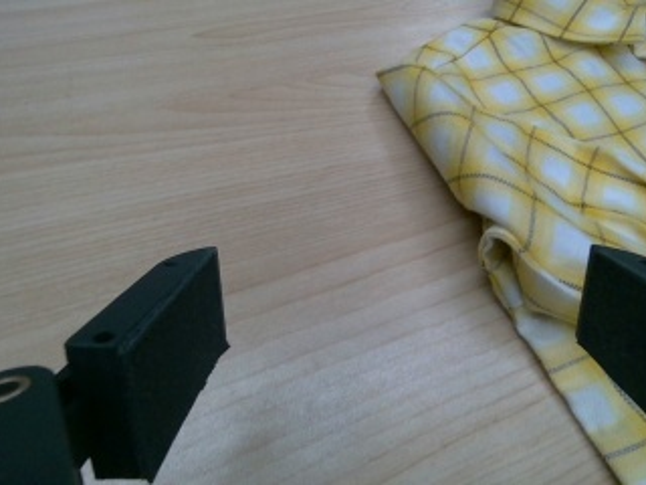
1. which of the spot at pixel [265, 65] and the spot at pixel [396, 279] does the camera see from farther away
The spot at pixel [265, 65]
2. which of the spot at pixel [602, 263] and the spot at pixel [283, 227] does the camera see from farther away
The spot at pixel [283, 227]
3. which of the spot at pixel [162, 19] and the spot at pixel [59, 261] does the camera see from farther away
The spot at pixel [162, 19]
4. Range to the spot at pixel [25, 199]?
7.1 inches
5. Any idea how far the spot at pixel [162, 19] is from the spot at pixel [25, 199]?
5.2 inches
